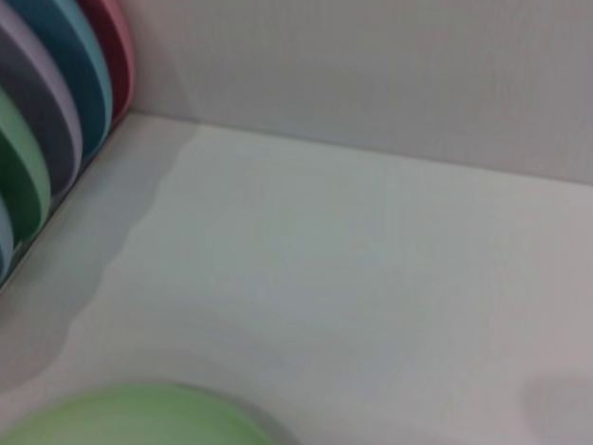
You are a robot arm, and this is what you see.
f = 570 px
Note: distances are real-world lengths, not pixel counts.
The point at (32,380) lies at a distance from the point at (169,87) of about 0.210 meters.
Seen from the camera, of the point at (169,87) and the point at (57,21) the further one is the point at (169,87).
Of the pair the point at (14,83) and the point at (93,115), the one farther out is the point at (93,115).
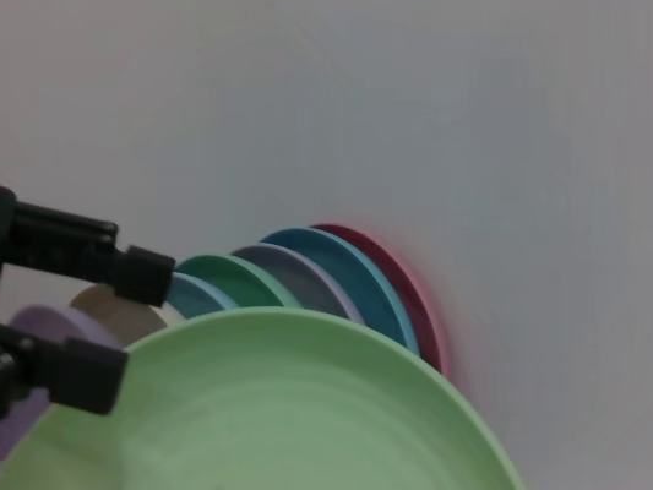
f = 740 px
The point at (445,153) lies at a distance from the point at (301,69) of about 0.124 meters.
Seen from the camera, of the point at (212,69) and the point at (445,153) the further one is the point at (212,69).
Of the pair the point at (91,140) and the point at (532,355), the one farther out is the point at (91,140).
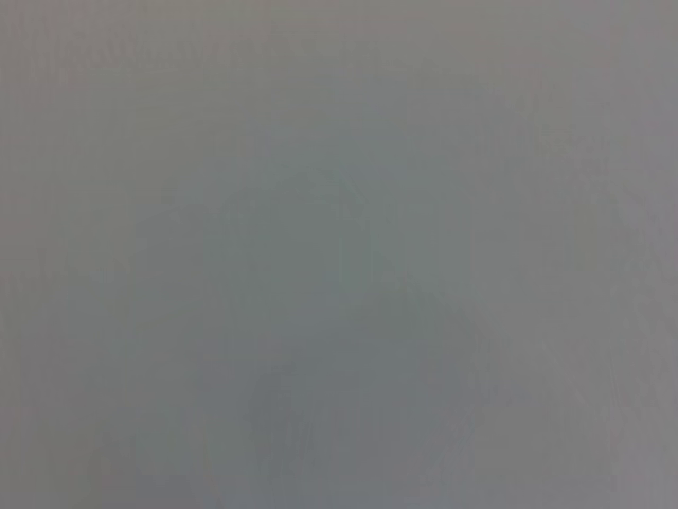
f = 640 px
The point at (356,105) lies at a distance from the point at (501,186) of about 0.103 meters.
